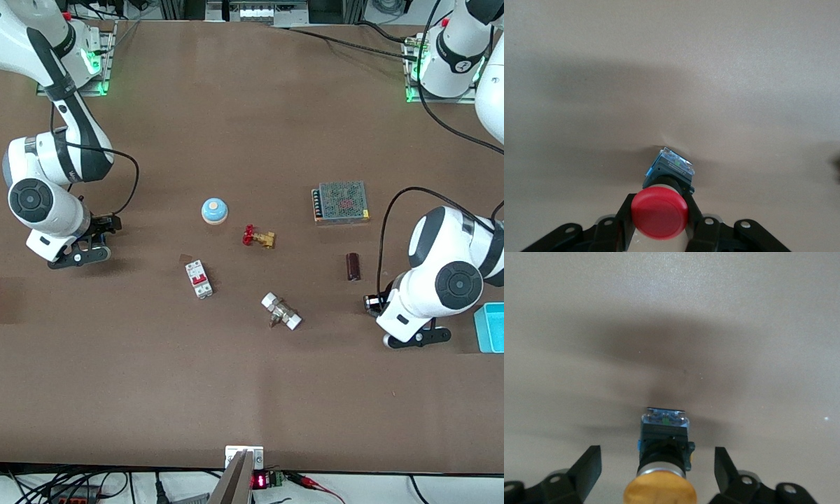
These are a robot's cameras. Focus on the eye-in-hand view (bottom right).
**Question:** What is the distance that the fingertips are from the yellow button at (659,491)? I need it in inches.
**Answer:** around 2.7 in

